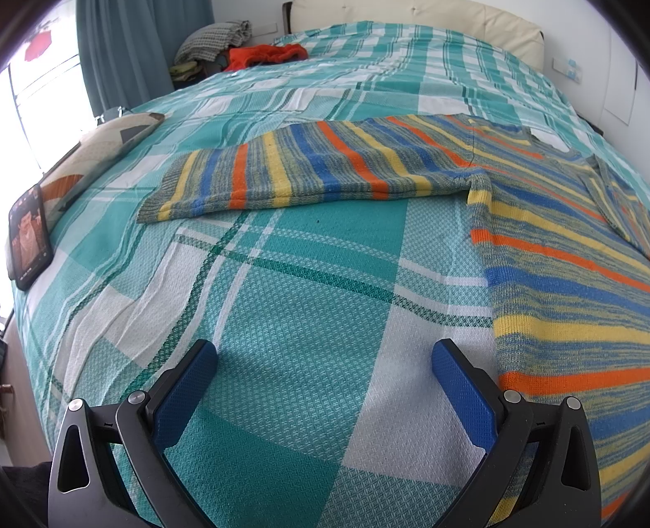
In this picture, how far from the camera is the spot at (x=308, y=466)?

That's 0.07 m.

Can you see whether the spot at (x=328, y=95) or the spot at (x=509, y=234) is farther from the camera?

The spot at (x=328, y=95), by depth.

How far back from the lens is the spot at (x=427, y=342)?

0.10 m from the camera.

Work out how far the spot at (x=509, y=234) is from the spot at (x=406, y=332).

It comes to 0.09 m.

Estimate the camera's range to the spot at (x=426, y=409).

Maybe 0.08 m.

Tell me the distance between the spot at (x=273, y=101) and the spot at (x=427, y=342).

0.33 m

Straight-line distance, the spot at (x=426, y=409) to the spot at (x=308, y=466)?

The distance is about 0.05 m.

How far is the spot at (x=273, y=101) from me, looking through this camera?

About 0.29 m from the camera.

